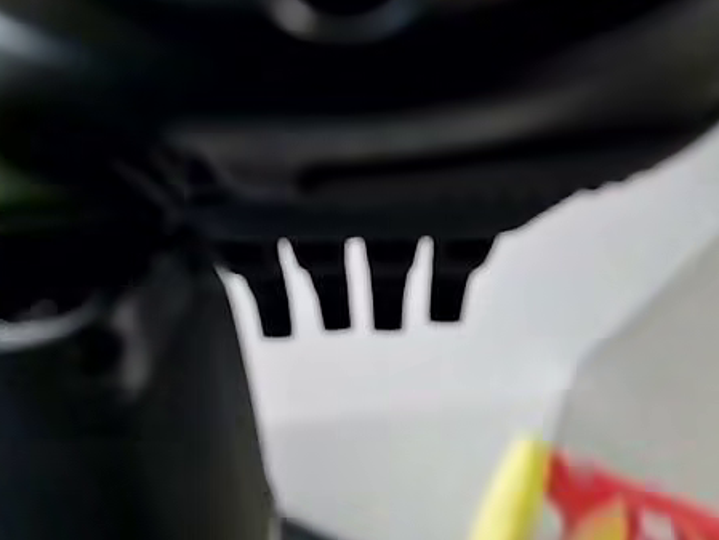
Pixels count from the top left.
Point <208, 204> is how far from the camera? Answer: 7.0 cm
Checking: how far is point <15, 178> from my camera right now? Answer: 6.1 cm
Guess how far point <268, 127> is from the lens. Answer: 5.5 cm
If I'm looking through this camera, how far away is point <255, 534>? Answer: 8.7 cm
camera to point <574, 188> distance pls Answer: 6.3 cm
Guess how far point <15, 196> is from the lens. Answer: 6.3 cm
